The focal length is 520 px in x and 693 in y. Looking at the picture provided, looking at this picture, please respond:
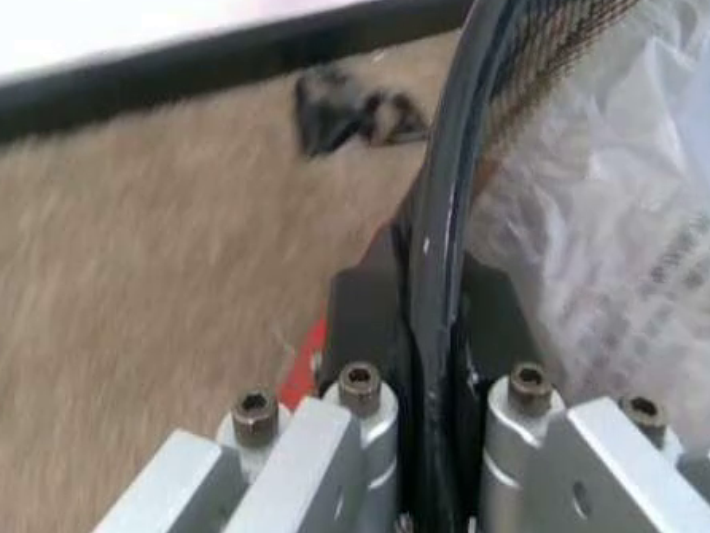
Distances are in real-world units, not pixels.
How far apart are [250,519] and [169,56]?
33.8cm

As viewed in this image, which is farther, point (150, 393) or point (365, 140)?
point (365, 140)

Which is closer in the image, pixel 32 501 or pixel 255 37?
pixel 32 501

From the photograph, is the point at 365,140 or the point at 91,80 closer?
the point at 91,80

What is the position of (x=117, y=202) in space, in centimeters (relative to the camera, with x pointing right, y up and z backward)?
(-17.0, 3.4, -37.2)

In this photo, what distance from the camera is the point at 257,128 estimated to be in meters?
0.424

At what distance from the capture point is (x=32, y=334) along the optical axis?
0.335 metres

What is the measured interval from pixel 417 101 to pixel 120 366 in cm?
30.6

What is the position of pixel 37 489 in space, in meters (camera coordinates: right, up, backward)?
(-0.192, -0.101, -0.316)

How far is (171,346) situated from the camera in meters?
0.362

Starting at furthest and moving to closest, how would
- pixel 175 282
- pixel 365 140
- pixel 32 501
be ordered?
pixel 365 140 > pixel 175 282 > pixel 32 501

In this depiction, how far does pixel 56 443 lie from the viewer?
0.325 m

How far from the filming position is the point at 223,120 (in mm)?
415

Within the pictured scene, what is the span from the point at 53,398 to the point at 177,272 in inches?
3.84

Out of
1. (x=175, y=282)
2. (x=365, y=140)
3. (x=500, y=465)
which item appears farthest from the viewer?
(x=365, y=140)

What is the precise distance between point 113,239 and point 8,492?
0.133m

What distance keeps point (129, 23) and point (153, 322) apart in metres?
0.148

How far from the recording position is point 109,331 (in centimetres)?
35.1

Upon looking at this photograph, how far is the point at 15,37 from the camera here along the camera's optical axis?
0.292 meters

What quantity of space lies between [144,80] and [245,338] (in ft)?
0.506

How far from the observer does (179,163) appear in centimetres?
39.5

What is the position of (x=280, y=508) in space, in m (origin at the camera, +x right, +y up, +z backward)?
(-0.010, -0.024, -0.067)

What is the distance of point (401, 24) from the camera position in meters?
0.461
